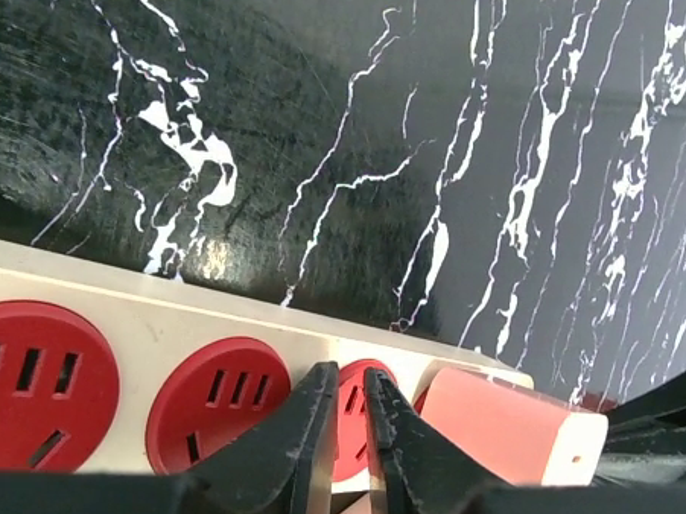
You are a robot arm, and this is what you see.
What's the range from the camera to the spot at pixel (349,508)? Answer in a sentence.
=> The depth of the spot at pixel (349,508) is 21.8 cm.
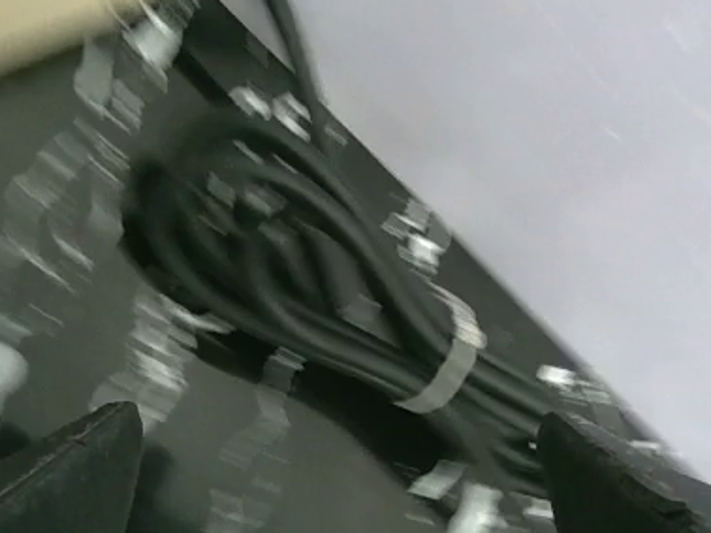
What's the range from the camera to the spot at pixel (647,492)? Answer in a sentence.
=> The depth of the spot at pixel (647,492) is 10.0 cm.
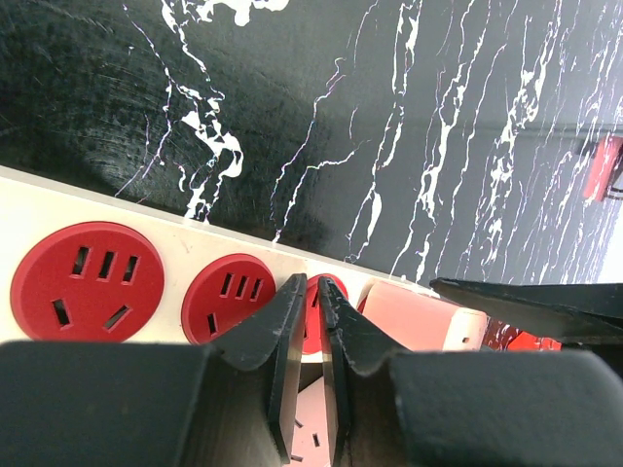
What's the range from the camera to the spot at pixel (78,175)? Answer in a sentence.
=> The depth of the spot at pixel (78,175) is 11.8 cm.
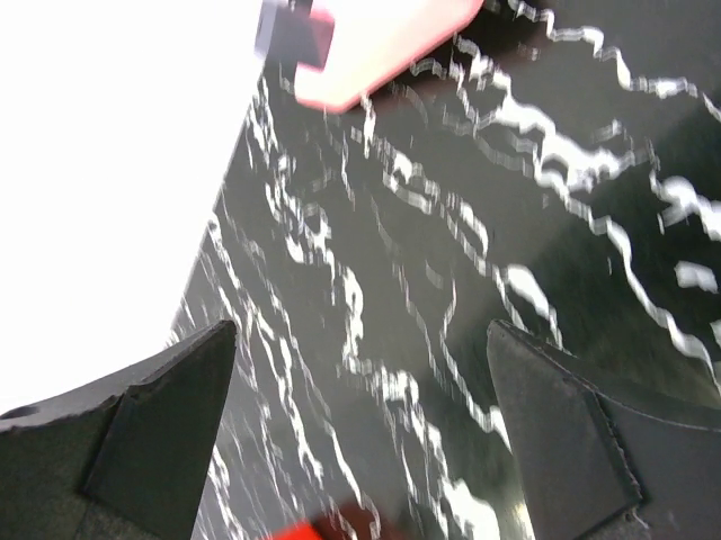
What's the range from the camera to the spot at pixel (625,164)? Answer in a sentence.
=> The depth of the spot at pixel (625,164) is 16.9 cm.
